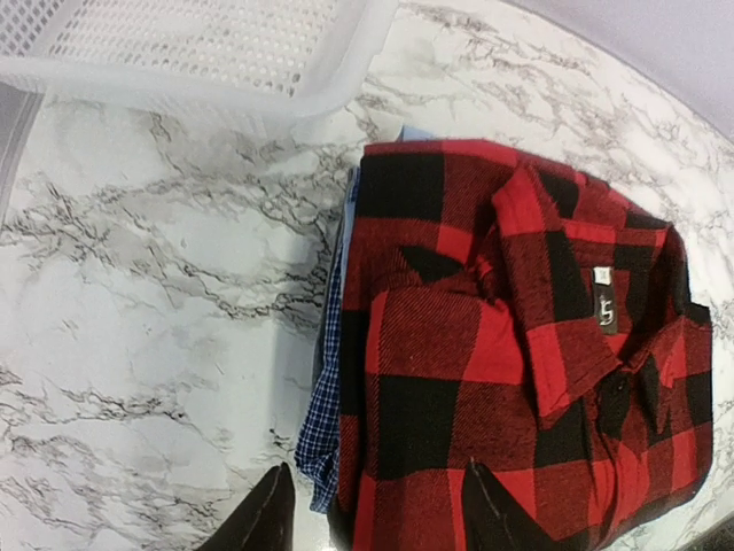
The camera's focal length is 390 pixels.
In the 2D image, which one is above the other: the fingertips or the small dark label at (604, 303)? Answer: the small dark label at (604, 303)
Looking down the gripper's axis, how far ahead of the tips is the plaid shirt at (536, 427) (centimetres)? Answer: approx. 4.5 centimetres
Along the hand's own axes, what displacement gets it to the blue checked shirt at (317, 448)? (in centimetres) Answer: left 3.3 centimetres; down 8.1 centimetres; forward 8.2 centimetres
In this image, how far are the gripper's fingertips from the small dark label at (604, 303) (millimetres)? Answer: approx. 157 millimetres
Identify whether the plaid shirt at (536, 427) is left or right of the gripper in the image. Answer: right
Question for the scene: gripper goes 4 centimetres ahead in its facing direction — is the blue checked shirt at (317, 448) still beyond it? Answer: yes
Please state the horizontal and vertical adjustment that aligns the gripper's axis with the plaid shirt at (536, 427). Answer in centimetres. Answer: right 6.7 centimetres; down 2.9 centimetres
